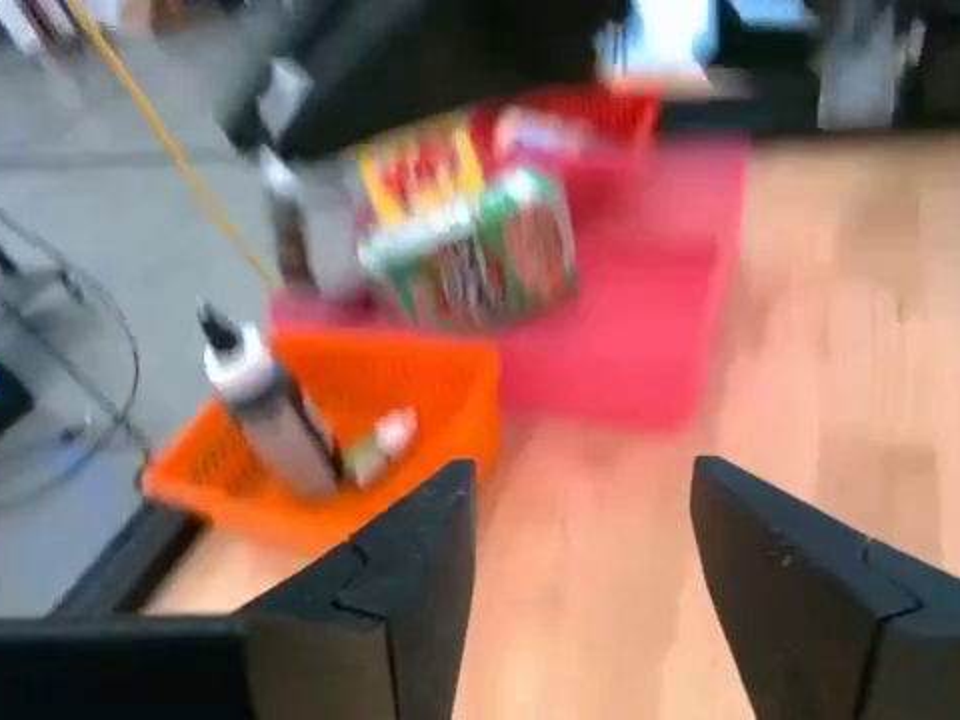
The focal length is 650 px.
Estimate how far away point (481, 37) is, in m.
0.151
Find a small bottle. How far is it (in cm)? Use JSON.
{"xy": [261, 393], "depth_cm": 29.8}
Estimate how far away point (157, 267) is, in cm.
253.6
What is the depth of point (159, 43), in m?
5.186
